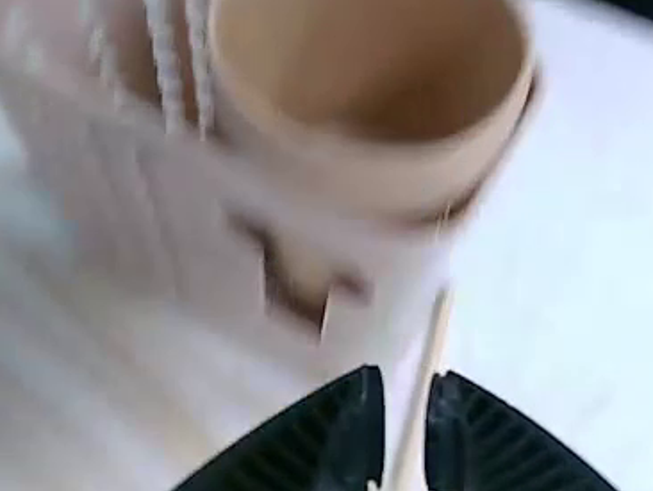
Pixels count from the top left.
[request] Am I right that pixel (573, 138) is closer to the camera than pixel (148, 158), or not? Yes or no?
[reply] no
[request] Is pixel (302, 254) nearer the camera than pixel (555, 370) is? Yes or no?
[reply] yes
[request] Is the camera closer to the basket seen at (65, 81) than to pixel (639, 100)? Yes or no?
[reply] yes
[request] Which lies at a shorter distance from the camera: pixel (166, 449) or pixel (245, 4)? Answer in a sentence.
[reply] I'd say pixel (245, 4).
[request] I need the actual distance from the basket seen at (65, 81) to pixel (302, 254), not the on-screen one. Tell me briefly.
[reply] Best guess: 7.3 centimeters.
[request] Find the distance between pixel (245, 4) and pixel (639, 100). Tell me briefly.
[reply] Somewhere around 27.3 centimeters.
